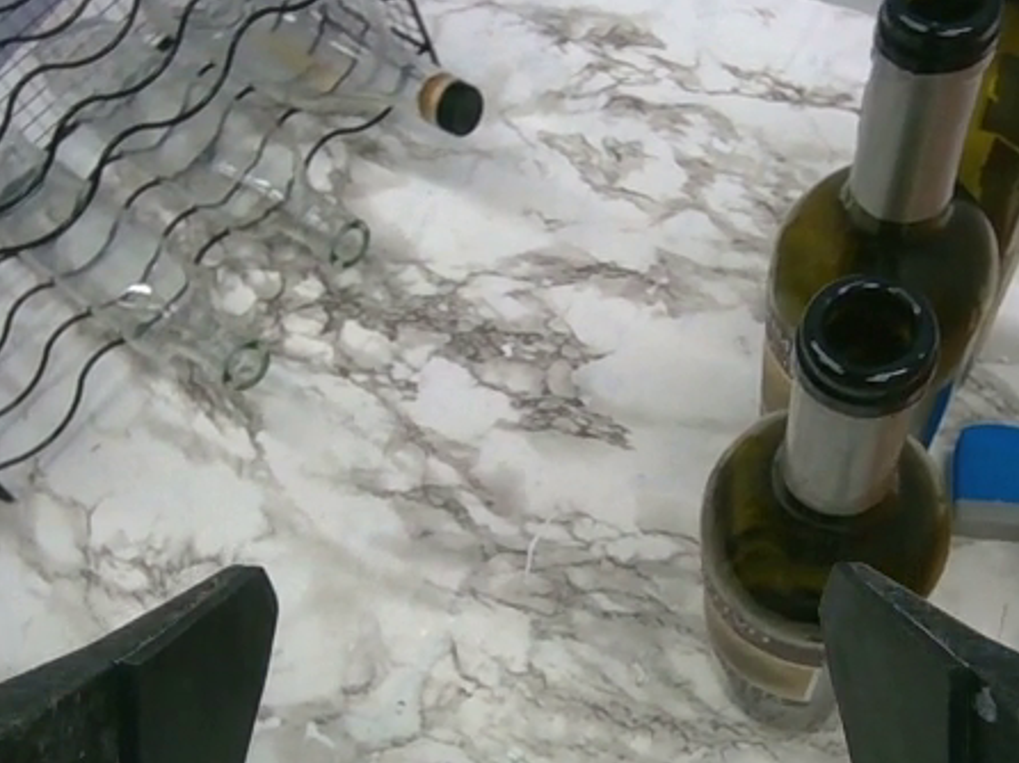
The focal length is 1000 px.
Is the black cap seen at <867, 336> too wide relative to a 1 centimetre gripper opening?
=> yes
Where is the black cap seen at <867, 336> vertically in the frame compared to the blue block seen at <1001, 474>, up or down?
=> up
Relative to the blue block seen at <1001, 474>, is the wine bottle seen at <819, 499> closer to or farther from the camera?
=> closer
Which way across the photo must the wine bottle seen at <819, 499> be dragged so that it reaches the blue block seen at <1001, 474>? Answer right or left.
=> right
From where the camera sits, is the blue block seen at <1001, 474> closer or farther than the black cap seen at <867, 336>?
=> farther
